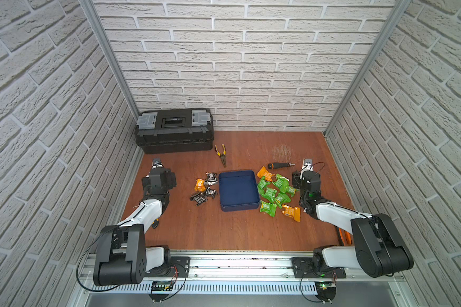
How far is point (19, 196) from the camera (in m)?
0.51
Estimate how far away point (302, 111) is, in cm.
115.3
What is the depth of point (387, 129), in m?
0.80
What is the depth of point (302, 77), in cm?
98.7
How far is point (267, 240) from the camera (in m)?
0.83
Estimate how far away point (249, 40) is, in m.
0.85
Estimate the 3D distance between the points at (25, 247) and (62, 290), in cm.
25.1
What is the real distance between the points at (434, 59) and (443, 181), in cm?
39.0
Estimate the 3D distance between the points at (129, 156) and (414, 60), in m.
1.34
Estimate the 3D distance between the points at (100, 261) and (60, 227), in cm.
35.8
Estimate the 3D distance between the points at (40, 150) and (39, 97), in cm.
15.3
